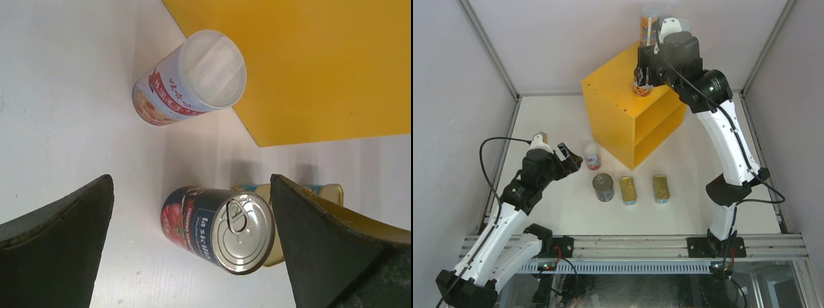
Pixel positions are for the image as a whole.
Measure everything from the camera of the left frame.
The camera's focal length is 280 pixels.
A grasp on the slim can at (189, 81) requires a jaw opening of about 6.1 centimeters.
From the lens, the yellow worktop at (309, 53) is about 26.1 centimeters away.
Along the camera's viewing axis, the round tin at (226, 229) is 24.8 centimeters out.
